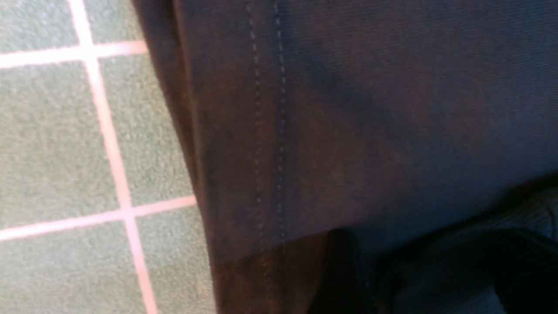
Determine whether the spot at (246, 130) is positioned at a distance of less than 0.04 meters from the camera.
no
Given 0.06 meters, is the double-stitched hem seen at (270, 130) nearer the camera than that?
no
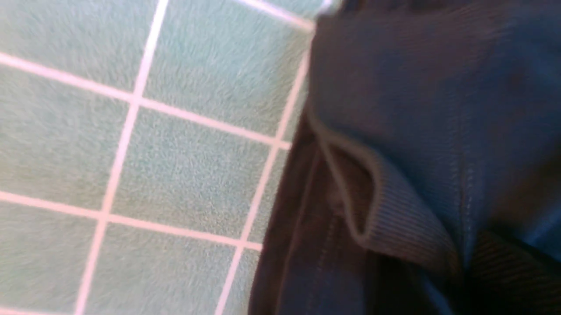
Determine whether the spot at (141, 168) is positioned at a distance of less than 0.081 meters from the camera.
no
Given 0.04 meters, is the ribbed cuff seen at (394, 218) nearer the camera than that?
no
